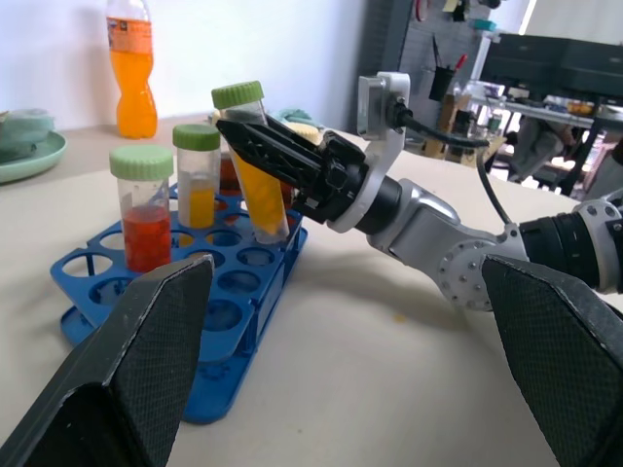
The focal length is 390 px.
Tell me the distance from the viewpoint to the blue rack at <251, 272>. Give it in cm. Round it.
25 centimetres

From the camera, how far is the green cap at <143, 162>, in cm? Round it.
21 centimetres

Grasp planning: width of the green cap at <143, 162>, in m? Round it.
0.03 metres

